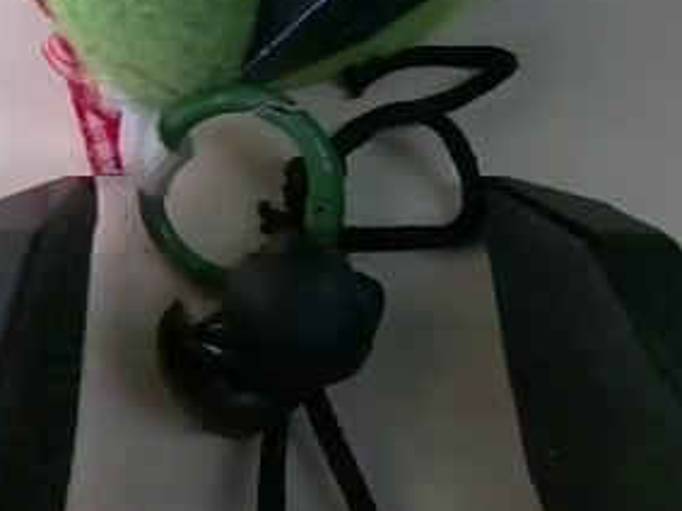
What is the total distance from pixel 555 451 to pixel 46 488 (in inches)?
1.75

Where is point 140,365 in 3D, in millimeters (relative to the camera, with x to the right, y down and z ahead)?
(-22, 12, 104)

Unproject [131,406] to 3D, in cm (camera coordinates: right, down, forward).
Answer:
(-2.2, 1.6, 10.2)

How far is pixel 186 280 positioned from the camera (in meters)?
0.108

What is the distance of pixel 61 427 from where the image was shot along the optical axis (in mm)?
89

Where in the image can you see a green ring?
(242, 194)

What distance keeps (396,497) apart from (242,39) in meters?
0.049

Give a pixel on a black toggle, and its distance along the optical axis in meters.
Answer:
[266, 326], 0.091 meters

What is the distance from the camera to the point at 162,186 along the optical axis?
0.103 m

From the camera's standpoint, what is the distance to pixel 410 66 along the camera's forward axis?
0.395 ft

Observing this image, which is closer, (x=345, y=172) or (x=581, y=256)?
(x=581, y=256)

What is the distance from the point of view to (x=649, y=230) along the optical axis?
0.087 metres

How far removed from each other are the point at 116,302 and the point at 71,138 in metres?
0.021

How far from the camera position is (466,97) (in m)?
0.119

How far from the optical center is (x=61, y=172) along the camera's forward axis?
0.110 m

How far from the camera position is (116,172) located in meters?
0.112

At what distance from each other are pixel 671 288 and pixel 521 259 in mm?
23
